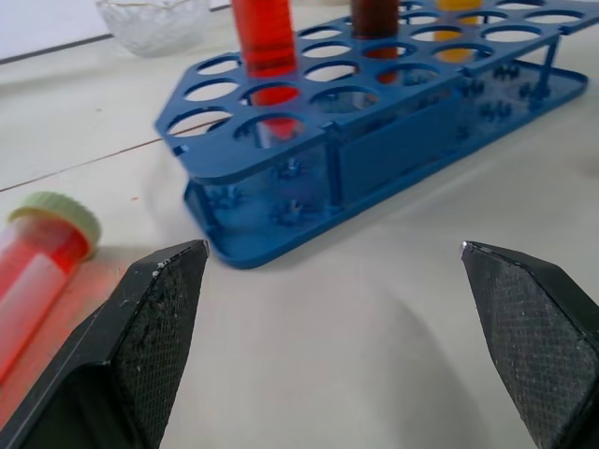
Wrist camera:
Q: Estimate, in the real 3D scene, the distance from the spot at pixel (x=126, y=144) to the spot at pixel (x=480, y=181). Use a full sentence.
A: The distance from the spot at pixel (x=126, y=144) to the spot at pixel (x=480, y=181) is 0.216 metres.
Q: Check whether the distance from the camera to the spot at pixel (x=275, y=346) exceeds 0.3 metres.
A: No.
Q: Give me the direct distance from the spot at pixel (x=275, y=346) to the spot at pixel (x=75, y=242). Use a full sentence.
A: In the real scene, the spot at pixel (x=275, y=346) and the spot at pixel (x=75, y=242) are separated by 0.099 metres, point to point.
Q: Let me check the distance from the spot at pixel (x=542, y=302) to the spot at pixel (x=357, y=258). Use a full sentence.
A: The real-world distance between the spot at pixel (x=542, y=302) and the spot at pixel (x=357, y=258) is approximately 0.084 metres.
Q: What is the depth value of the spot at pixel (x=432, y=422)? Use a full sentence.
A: Along the camera's viewing axis, the spot at pixel (x=432, y=422) is 0.099 metres out.
